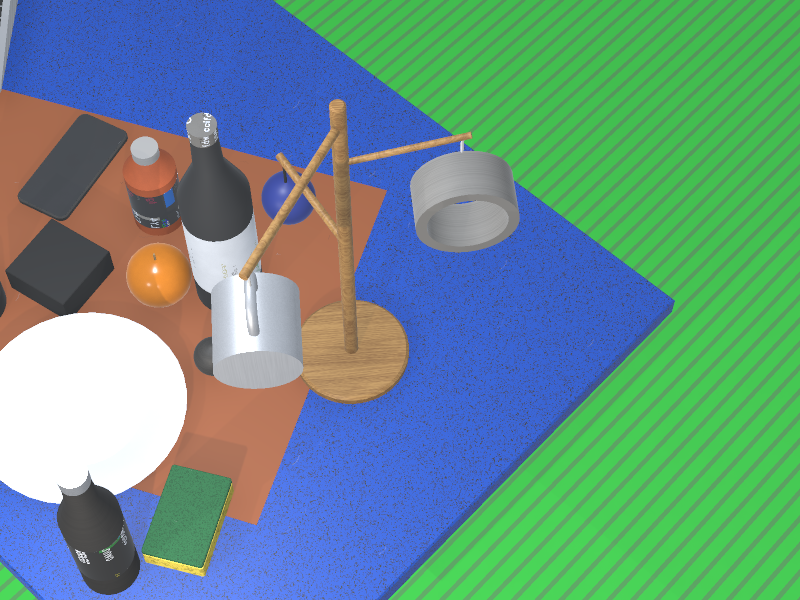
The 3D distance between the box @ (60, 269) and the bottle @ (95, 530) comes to 38 cm.
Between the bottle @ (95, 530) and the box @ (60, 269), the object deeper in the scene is the box.
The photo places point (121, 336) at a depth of 179 cm.
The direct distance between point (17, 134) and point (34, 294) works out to 24 cm.
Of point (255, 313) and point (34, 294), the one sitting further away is point (34, 294).
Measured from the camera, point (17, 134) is 194 cm away.
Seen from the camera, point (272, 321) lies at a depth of 140 cm.
